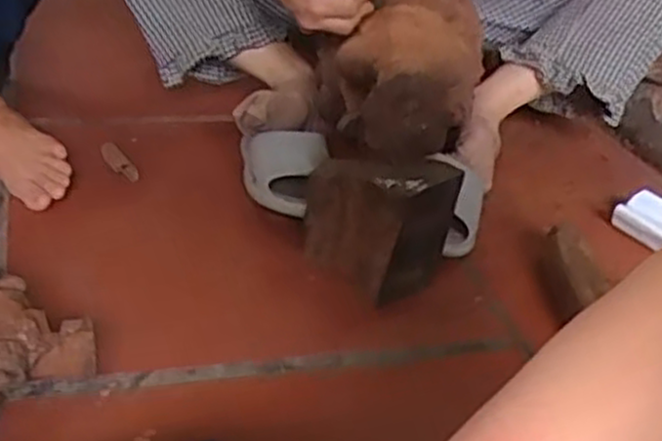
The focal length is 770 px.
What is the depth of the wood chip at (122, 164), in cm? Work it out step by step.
Endpoints: (102, 144), (136, 182)
Actual size ≈ 6.3 cm
Apparent size = √((136 − 102)² + (182 − 144)²) = 51 px
Distance from the camera = focal length × actual size / apparent size = 770 × 6.3 / 51 = 95.1 cm
